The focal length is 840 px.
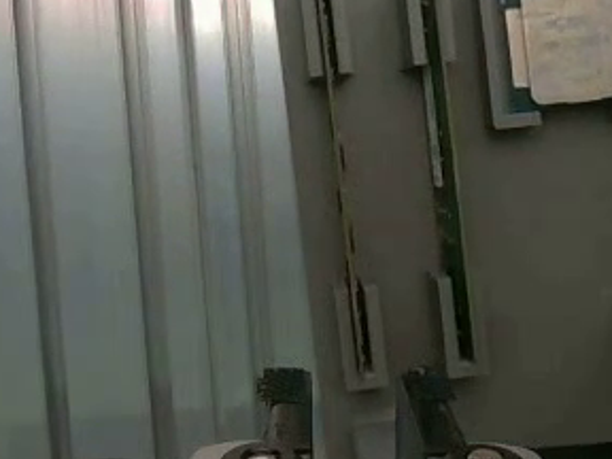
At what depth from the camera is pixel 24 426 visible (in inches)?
12.86

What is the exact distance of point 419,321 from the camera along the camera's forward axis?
0.316 meters

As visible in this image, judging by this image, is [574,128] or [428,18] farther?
[574,128]

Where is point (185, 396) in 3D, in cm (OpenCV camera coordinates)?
(-4.6, 6.3, 32.6)

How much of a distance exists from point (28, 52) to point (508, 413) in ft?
0.741

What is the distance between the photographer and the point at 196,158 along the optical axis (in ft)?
1.039

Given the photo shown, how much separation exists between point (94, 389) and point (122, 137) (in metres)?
0.097

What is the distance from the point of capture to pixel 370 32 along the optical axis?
0.305 meters

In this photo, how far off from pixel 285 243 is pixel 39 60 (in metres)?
0.116

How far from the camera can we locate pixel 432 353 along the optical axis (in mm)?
317

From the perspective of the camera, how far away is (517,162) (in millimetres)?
311

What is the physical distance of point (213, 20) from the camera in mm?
311

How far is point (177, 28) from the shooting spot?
1.022 ft

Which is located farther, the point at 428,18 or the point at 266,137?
the point at 266,137

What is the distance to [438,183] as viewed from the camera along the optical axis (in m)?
0.305

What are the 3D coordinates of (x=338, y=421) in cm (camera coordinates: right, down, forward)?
(1.2, 7.1, 32.0)

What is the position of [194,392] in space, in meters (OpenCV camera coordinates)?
(-0.042, 0.061, 0.326)

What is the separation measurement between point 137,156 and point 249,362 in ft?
0.293

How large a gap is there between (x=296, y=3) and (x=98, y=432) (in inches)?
7.03

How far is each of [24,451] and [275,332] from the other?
0.106 m
